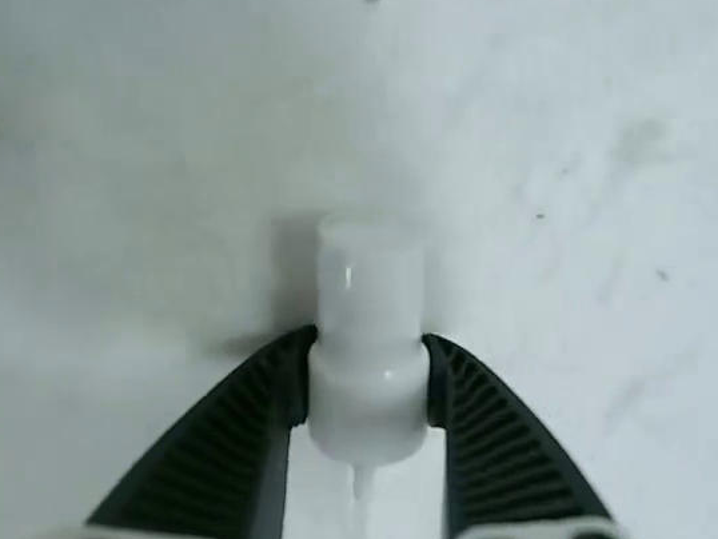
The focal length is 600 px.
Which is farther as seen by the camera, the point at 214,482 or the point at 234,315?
the point at 234,315

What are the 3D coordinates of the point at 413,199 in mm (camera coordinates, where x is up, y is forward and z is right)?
(15, 127, 11)

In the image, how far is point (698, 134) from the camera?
12.6 centimetres

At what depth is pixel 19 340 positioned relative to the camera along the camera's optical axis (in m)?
0.133

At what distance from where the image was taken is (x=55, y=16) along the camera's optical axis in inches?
4.36

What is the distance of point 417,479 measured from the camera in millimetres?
154

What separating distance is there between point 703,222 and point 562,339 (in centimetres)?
4.1

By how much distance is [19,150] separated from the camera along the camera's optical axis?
119 mm

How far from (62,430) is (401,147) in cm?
10.1

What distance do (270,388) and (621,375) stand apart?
9.0cm

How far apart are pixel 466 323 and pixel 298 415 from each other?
1.75 inches

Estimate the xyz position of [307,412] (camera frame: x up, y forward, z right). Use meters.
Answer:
(-0.030, 0.126, -0.011)

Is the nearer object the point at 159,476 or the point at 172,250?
the point at 159,476

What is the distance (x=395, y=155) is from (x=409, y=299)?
3.0cm

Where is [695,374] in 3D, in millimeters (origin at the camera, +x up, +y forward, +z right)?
(-27, 148, 85)

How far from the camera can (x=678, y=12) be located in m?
0.118

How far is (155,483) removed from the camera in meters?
0.089

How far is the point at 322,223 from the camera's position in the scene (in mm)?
121

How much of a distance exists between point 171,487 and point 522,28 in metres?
0.102

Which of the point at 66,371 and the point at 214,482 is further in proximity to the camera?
the point at 66,371

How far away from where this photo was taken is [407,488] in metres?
0.155
